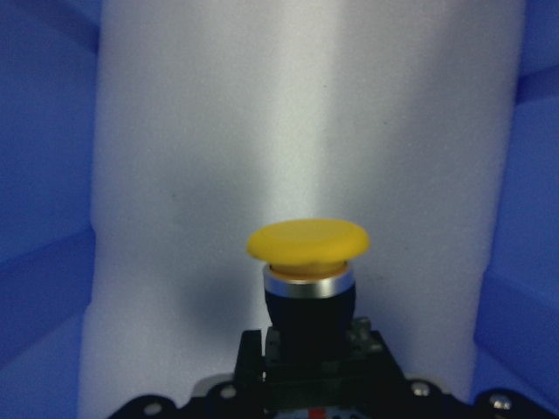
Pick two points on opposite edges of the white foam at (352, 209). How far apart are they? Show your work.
Physical size ≈ 17.5 cm
Endpoints: (93, 209), (494, 209)
Apparent size = 494 - 93 = 401 px
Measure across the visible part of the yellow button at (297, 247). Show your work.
Physical size ≈ 4.5 cm
Endpoints: (247, 247), (368, 247)
Apparent size = 368 - 247 = 121 px
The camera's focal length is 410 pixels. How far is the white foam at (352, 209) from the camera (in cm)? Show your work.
Distance = focal length * physical size / apparent size = 410 * 17.5 / 401 = 17.9 cm
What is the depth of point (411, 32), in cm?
17.1
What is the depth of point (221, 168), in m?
0.175
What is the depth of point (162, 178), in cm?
17.4
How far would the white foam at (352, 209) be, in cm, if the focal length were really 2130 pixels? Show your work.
Distance = focal length * physical size / apparent size = 2130 * 17.5 / 401 = 93.0 cm
